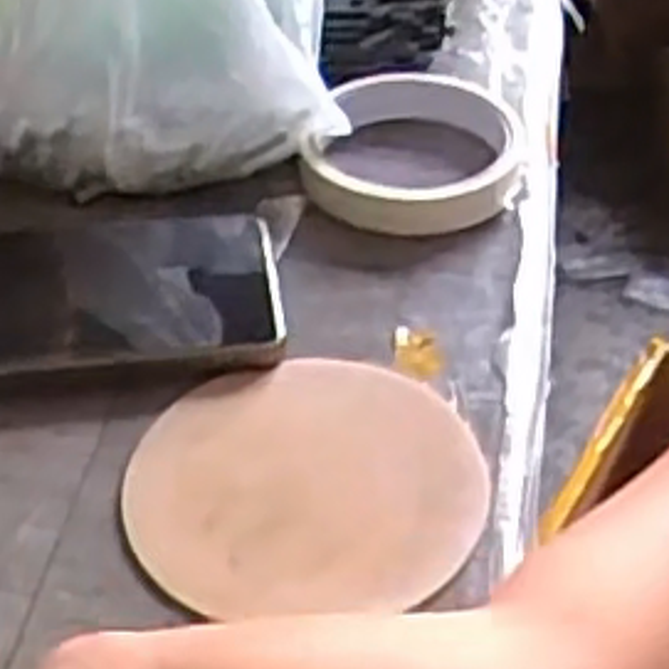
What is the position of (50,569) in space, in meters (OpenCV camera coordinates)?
(-0.080, 0.066, 0.402)

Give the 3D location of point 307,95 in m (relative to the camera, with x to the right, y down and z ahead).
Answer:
(-0.010, -0.092, 0.527)

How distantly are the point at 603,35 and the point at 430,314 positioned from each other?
131.9 cm

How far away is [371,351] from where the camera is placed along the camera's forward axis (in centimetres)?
47.2

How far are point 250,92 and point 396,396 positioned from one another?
0.490 ft

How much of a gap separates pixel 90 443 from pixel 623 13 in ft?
4.618

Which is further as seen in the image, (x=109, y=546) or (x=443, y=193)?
(x=443, y=193)

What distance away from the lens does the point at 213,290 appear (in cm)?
69.4

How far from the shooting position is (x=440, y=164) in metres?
0.540

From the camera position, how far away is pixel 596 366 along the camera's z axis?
5.089 ft

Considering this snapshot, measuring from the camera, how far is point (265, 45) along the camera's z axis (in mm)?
535

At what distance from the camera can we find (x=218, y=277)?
691mm

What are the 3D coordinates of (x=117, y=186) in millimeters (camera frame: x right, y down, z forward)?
(-83, -57, 530)

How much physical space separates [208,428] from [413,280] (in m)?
0.101

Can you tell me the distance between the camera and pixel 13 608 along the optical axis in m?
0.392

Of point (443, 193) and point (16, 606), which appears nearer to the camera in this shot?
point (16, 606)

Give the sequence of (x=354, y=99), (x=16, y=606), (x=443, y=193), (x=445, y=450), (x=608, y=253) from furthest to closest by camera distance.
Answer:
(x=608, y=253) → (x=354, y=99) → (x=443, y=193) → (x=445, y=450) → (x=16, y=606)

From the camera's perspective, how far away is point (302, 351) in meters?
0.467

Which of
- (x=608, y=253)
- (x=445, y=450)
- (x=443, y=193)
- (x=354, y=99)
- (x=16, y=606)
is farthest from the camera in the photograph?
(x=608, y=253)

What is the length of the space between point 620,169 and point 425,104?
1.281 meters

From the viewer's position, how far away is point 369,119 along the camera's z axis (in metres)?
0.568

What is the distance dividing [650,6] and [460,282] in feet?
4.368

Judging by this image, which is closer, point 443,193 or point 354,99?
point 443,193
